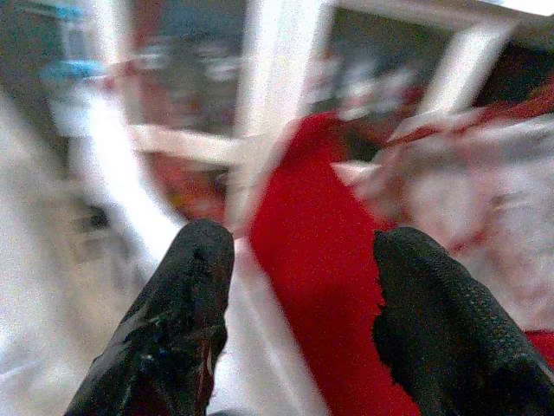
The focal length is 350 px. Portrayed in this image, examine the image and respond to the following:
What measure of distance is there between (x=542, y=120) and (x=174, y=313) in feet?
1.02

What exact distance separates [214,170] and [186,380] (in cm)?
87.8

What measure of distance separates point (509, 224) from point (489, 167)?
48 millimetres

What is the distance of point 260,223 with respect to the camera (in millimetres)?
460

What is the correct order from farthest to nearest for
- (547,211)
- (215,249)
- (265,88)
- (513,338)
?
(265,88), (547,211), (215,249), (513,338)

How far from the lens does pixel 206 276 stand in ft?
0.24

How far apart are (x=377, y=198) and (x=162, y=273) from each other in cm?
34.4

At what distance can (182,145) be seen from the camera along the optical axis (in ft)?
2.84

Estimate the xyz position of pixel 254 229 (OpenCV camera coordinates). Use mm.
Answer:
(-31, 35, 478)

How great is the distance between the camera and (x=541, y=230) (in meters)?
0.26

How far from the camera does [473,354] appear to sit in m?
0.06

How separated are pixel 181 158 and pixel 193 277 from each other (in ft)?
2.87

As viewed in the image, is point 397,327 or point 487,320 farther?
point 397,327

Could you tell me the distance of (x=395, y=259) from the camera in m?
0.09

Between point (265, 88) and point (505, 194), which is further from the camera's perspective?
point (265, 88)

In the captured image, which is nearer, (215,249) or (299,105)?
(215,249)

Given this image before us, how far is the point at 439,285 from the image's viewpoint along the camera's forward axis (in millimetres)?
69

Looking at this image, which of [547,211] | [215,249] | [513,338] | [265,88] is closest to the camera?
[513,338]

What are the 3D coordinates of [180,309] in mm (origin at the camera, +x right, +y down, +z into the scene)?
(-17, 19, 62)

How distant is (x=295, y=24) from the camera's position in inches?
25.53

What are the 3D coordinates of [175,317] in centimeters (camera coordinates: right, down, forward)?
(-1.8, 2.0, 6.1)

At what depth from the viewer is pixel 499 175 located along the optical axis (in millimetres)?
284

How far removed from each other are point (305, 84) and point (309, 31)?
0.345 ft
